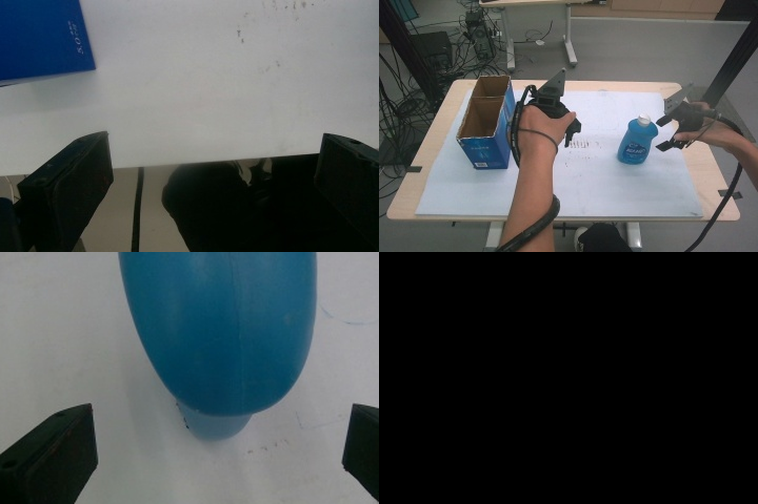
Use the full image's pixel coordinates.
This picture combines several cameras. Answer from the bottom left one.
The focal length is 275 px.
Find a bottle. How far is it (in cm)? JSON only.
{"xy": [219, 337], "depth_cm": 6.5}
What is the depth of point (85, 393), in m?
0.231
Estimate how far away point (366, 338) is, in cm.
23.1
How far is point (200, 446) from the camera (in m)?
0.218
